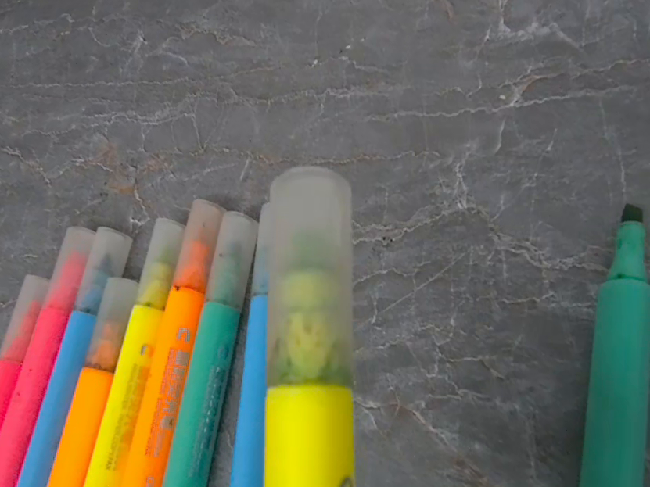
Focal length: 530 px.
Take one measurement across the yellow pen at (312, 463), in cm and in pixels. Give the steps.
Actual size ≈ 1.5 cm
Edge pixels: (263, 463), (353, 463)
Apparent size = 353 − 263 = 90 px
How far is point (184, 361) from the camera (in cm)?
19.8
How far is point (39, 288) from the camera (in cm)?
23.1
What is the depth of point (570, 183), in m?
0.19
